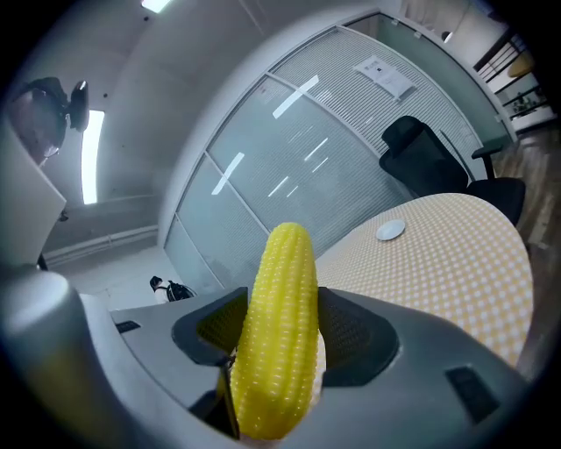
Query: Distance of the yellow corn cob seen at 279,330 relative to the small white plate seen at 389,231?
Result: 24.1 inches
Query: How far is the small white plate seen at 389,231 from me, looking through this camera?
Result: 18.4 inches
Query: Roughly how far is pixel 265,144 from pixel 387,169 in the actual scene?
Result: 39.2 inches
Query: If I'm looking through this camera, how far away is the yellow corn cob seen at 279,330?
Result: 2.5 inches
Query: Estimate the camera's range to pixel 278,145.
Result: 41.1 inches
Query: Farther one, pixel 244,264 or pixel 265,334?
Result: pixel 244,264
